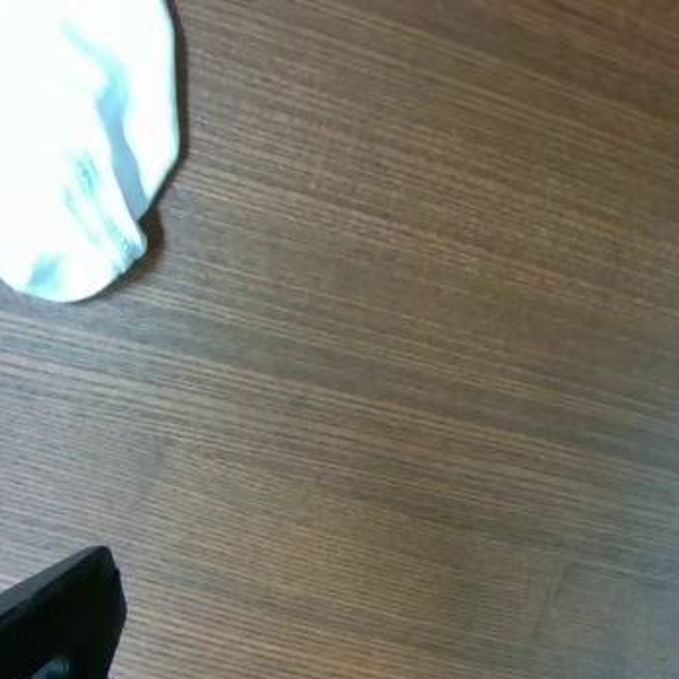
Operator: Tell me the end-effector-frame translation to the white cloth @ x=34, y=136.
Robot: The gripper should go 13.3 cm left, 4.5 cm up and 15.0 cm forward.
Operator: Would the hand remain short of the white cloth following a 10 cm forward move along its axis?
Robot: yes
